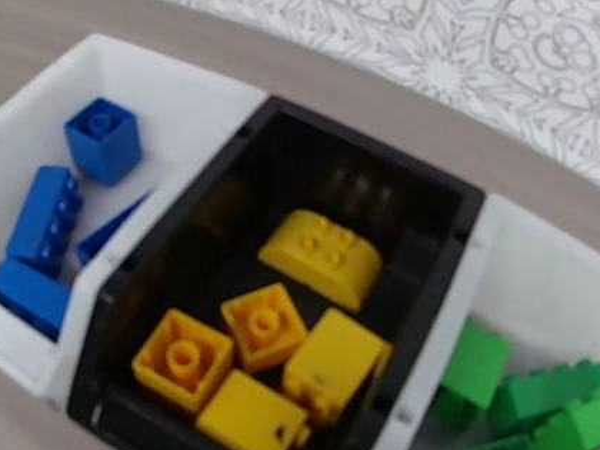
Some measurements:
left or right: which way does the yellow brick near (307, 249) go to reach the blue brick near (102, 135)?
Answer: left
For the blue brick near (102, 135) to reach the yellow brick near (307, 249), which vertical direction in the image does it need to move?
Answer: down
Would the yellow brick near (307, 249) turn out narrow enough for fingers spreading to 8.7 cm? Answer yes or no.
Answer: yes
